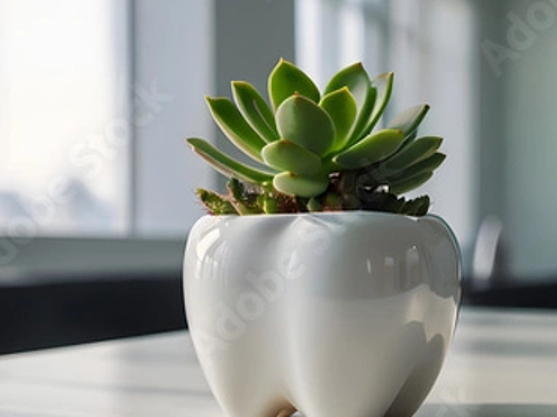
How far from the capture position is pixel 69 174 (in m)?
3.96

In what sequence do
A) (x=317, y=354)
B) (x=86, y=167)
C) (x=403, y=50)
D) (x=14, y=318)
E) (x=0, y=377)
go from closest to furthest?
1. (x=317, y=354)
2. (x=0, y=377)
3. (x=14, y=318)
4. (x=86, y=167)
5. (x=403, y=50)

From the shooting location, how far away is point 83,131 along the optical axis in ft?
13.3

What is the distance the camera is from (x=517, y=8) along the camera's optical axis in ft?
28.7

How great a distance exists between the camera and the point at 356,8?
6473mm

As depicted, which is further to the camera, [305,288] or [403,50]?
[403,50]

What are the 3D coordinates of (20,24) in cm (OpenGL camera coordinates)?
(-91, 65, -360)

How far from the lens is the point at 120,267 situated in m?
4.06

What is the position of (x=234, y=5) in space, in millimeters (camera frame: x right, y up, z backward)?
(-199, 935, -4650)

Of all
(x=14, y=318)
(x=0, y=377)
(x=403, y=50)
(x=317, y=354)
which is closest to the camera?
(x=317, y=354)

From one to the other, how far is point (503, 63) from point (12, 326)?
7.70 m

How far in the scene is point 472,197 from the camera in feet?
28.2

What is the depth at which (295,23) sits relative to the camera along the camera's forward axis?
5.06 meters

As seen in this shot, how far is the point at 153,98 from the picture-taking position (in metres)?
4.44

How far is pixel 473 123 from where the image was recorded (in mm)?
8578

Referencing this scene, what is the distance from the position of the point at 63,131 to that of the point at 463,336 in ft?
9.41

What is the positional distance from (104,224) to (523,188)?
5.44 meters

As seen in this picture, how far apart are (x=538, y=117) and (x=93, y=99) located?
562 centimetres

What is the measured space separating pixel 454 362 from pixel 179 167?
3.53 meters

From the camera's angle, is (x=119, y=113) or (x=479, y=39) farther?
(x=479, y=39)

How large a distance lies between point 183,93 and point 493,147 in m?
4.94

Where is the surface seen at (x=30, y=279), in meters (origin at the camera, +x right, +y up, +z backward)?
(-0.47, -0.13, -1.92)
